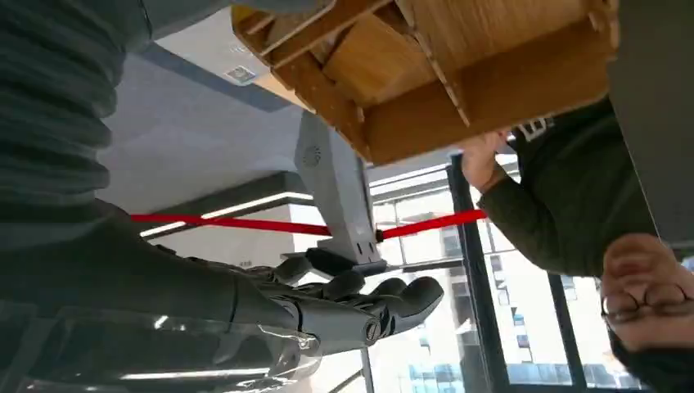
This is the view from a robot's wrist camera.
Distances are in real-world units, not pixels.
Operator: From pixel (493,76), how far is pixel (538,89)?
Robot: About 3.7 cm apart.
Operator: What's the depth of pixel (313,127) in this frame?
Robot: Roughly 145.2 cm from the viewpoint.
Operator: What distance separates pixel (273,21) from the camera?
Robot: I'd say 23.2 cm.
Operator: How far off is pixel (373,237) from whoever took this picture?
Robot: I'd say 154.2 cm.
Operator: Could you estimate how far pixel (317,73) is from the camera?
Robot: Roughly 30.0 cm.
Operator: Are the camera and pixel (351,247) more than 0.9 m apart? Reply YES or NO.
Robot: YES
